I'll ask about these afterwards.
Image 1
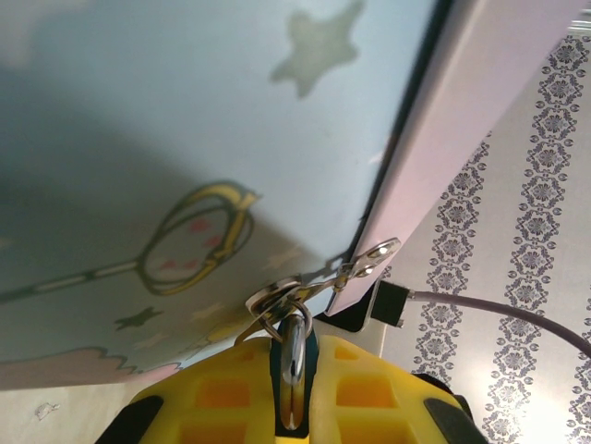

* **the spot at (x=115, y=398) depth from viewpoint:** 229 millimeters.
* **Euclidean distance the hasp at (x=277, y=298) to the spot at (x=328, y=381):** 22 millimeters.
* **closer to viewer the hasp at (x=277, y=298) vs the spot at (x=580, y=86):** The hasp at (x=277, y=298).
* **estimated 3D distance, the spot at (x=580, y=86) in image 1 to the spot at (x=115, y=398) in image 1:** 801 millimeters.
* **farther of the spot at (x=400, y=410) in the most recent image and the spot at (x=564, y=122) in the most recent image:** The spot at (x=564, y=122) in the most recent image.
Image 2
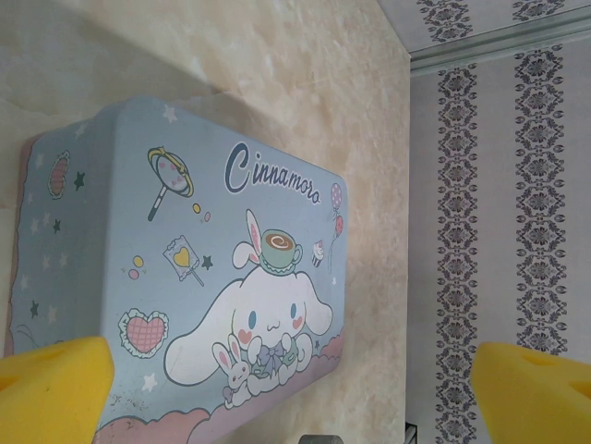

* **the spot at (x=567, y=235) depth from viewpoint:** 599 millimeters.
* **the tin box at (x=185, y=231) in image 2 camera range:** 134 millimeters.
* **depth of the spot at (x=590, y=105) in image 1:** 613 millimeters.
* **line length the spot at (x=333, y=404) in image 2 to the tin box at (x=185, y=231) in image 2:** 343 millimeters.
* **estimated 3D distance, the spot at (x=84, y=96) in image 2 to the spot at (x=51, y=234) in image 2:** 81 millimeters.
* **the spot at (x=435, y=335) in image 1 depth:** 648 millimeters.
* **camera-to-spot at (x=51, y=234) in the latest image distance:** 132 millimeters.
